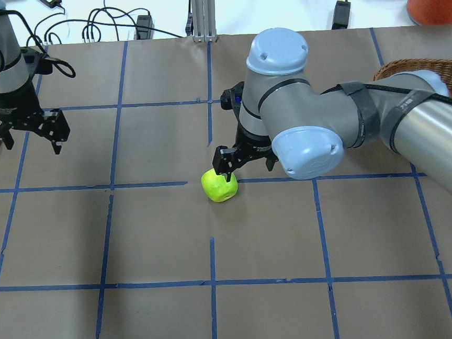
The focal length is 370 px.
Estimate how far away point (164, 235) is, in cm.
83.6
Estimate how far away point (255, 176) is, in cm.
88.3
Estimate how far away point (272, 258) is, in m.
0.80
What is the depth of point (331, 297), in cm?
76.3
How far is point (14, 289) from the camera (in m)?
0.80
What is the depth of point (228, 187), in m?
0.81
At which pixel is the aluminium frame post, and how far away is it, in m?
(204, 30), 1.035 m
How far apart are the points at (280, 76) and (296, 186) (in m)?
0.44
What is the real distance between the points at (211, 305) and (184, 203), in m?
0.24
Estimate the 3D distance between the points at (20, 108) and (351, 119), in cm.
49.7
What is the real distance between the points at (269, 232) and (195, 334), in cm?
27.1
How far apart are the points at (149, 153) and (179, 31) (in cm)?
50.9
